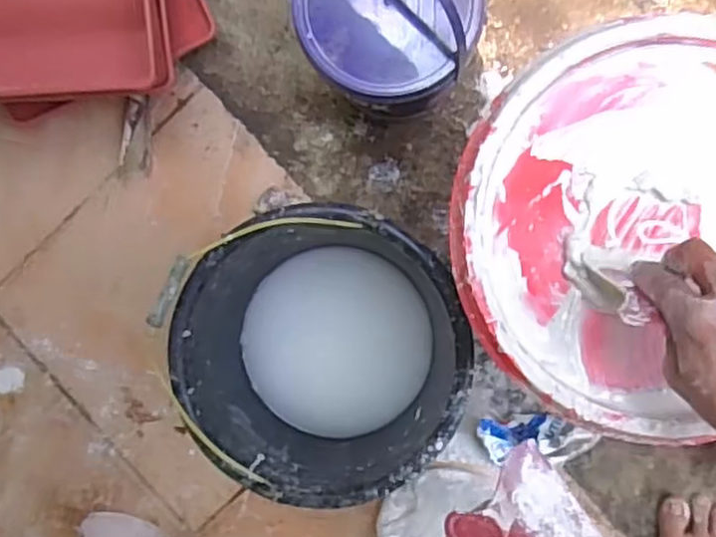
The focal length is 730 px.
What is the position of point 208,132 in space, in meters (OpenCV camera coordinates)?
(-0.182, -0.167, 0.913)

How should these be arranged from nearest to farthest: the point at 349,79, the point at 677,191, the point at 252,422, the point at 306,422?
1. the point at 677,191
2. the point at 349,79
3. the point at 252,422
4. the point at 306,422

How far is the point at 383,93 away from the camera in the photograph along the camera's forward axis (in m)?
0.716

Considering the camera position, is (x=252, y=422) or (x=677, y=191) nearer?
(x=677, y=191)

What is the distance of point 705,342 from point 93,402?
0.771 metres

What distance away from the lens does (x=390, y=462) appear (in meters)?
0.753

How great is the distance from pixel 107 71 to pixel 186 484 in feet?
1.659

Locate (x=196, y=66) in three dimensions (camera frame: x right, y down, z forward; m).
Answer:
(-0.196, -0.246, 0.911)

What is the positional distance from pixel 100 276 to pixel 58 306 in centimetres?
6.7

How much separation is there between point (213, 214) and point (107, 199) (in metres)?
0.131

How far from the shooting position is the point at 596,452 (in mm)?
879

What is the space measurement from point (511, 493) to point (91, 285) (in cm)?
64.3

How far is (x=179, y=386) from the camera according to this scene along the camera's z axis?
29.27 inches

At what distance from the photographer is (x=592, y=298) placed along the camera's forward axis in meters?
0.524

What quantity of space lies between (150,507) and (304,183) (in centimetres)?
44.9

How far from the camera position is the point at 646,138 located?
1.720 ft

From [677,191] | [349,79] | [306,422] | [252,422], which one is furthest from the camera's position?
[306,422]

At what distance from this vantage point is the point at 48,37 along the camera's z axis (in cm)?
86.0

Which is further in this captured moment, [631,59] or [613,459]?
[613,459]

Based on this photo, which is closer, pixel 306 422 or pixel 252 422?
pixel 252 422

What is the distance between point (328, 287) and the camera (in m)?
0.867

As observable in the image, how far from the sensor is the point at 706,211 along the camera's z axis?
52.3 cm

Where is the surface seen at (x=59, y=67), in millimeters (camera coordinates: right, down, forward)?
(-344, -232, 874)
